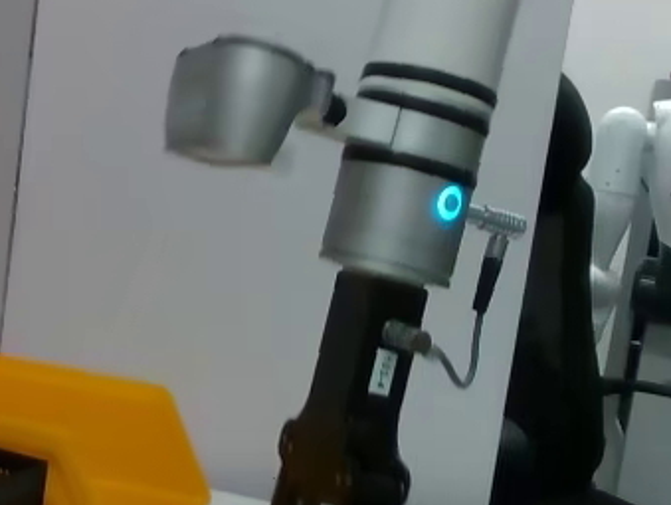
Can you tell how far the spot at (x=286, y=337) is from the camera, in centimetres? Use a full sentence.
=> The camera sees the spot at (x=286, y=337) at a depth of 92.0 cm.
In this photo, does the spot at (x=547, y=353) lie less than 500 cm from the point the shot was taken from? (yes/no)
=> yes
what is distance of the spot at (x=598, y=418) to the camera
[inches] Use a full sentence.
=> The depth of the spot at (x=598, y=418) is 82.3 in.
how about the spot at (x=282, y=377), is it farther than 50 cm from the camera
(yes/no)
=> yes
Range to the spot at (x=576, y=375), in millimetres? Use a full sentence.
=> The spot at (x=576, y=375) appears at a camera distance of 2031 mm.
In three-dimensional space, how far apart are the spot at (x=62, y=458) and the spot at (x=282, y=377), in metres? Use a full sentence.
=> The 3D distance between the spot at (x=62, y=458) and the spot at (x=282, y=377) comes to 0.388 m.
